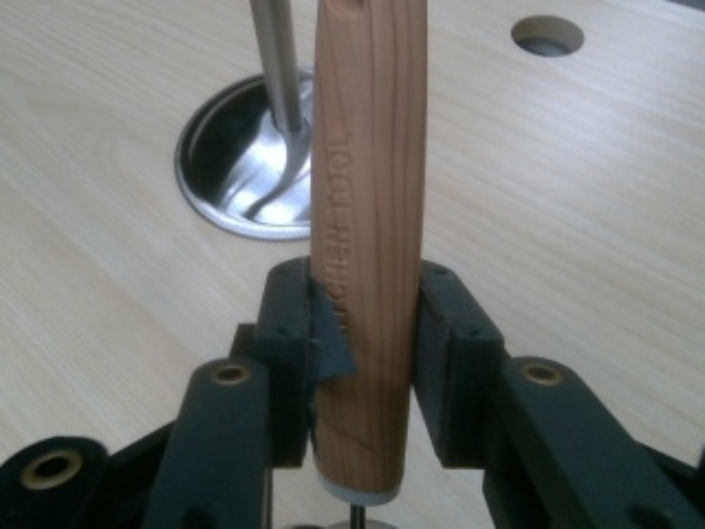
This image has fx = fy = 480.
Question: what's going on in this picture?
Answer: a black two-fingered gripper is holding a wooden handle above a pale wood-look table, with a shiny metal ladle-like utensil behind it.

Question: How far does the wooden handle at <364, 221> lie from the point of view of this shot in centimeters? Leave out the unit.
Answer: 8.4

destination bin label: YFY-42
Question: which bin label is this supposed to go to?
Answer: it should go to the bin labelled YFY-42.

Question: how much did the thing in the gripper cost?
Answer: can't tell the price from a photo.

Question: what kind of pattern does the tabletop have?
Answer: light wood grain

